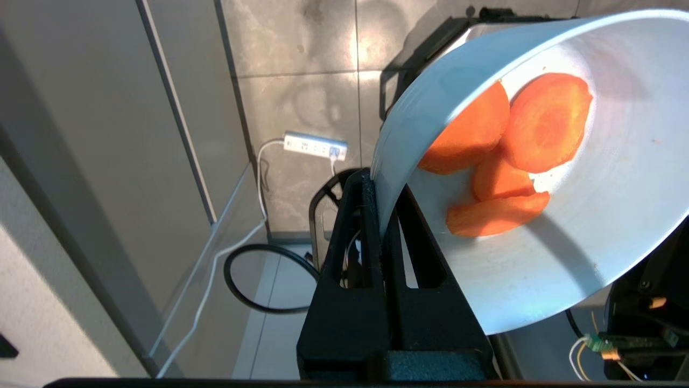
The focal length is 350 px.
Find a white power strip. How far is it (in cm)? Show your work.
Location: (302, 143)
Edges: (284, 139), (346, 152)
Size in the image = sqrt((346 - 284)**2 + (152 - 139)**2) = 63 px
Actual size ~ 20.6 cm
Distance = focal length * actual size / size in the image = 350 * 20.6 / 63 = 114.4 cm
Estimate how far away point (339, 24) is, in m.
0.970
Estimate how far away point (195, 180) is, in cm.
73.9
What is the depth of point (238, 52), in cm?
101.8
